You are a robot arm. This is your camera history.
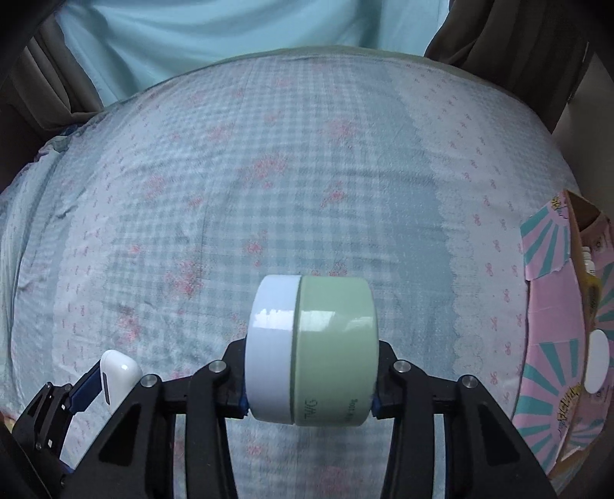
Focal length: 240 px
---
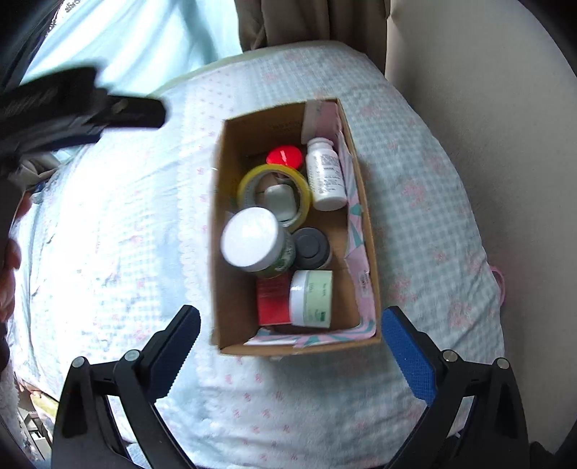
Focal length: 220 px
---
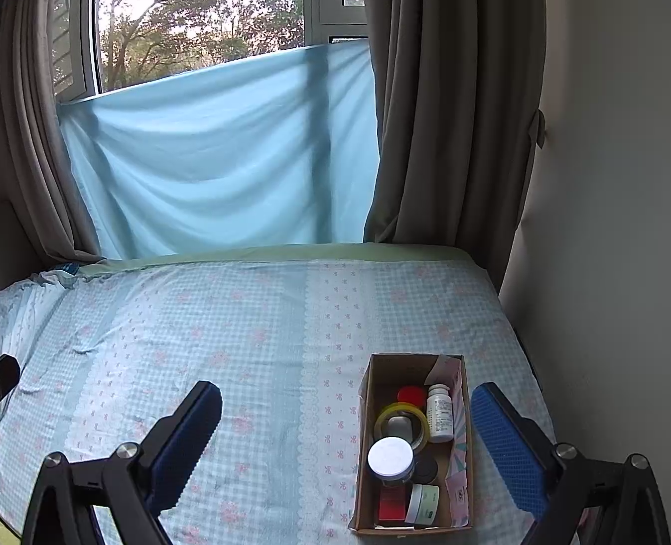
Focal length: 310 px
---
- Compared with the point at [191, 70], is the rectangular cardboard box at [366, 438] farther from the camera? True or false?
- false
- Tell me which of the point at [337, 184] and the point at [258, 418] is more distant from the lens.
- the point at [337, 184]
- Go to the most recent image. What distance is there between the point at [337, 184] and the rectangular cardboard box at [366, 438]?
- 86.7 cm
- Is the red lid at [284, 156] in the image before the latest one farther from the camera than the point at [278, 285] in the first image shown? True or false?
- true
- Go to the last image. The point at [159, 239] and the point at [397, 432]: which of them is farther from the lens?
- the point at [159, 239]
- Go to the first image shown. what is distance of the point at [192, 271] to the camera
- 22.6 cm
